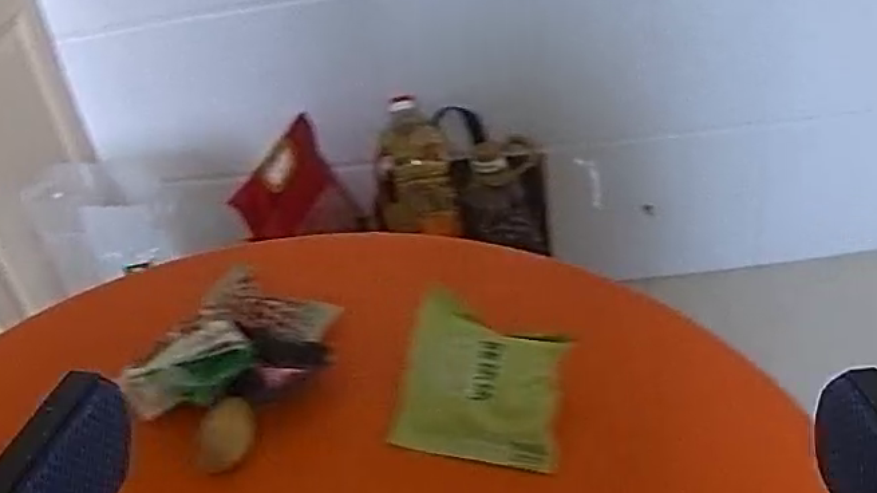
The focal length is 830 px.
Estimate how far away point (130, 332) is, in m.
0.46
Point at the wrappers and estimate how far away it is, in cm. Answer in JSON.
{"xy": [233, 343], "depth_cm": 40.3}
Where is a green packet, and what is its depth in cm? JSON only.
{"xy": [481, 383], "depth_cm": 36.7}
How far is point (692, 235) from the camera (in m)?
1.41
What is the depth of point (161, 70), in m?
1.28
